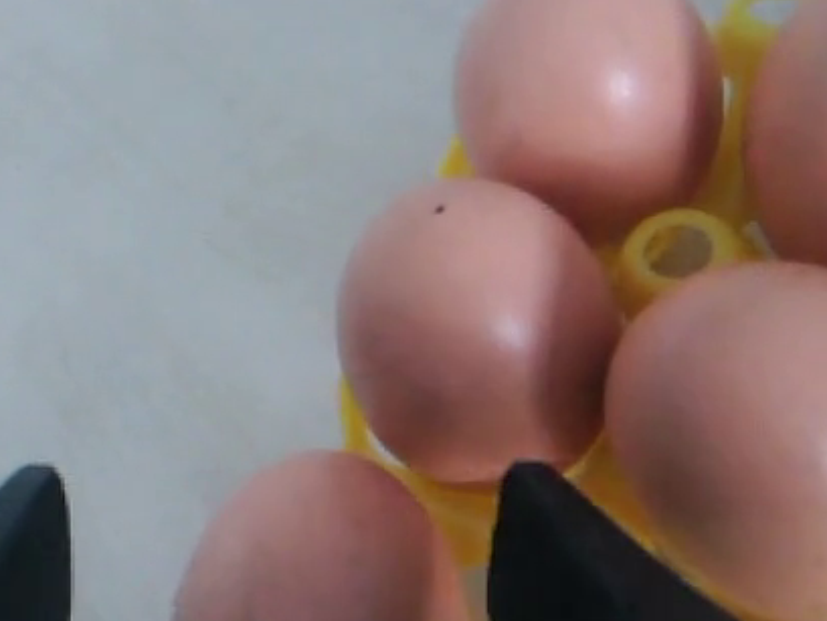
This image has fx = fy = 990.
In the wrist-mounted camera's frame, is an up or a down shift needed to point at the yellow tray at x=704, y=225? Up
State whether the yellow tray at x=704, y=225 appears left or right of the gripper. Right
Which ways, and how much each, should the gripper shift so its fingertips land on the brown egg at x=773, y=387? Right 5.8 centimeters, up 1.8 centimeters and forward 0.3 centimeters
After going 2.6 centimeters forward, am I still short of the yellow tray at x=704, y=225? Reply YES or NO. YES
